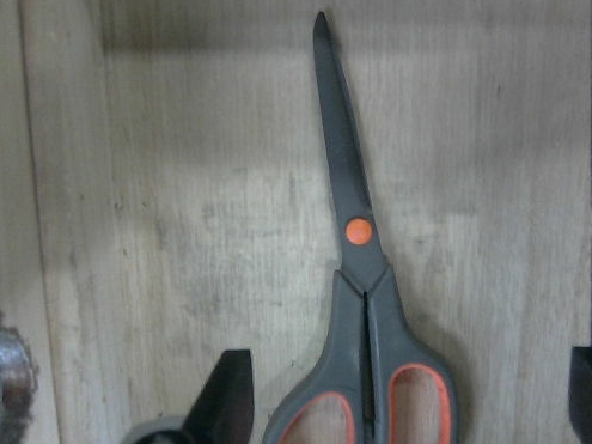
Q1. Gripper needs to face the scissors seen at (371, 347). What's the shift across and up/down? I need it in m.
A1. left by 0.01 m / up by 0.00 m

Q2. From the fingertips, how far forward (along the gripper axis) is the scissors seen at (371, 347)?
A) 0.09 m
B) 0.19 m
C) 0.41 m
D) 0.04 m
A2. D

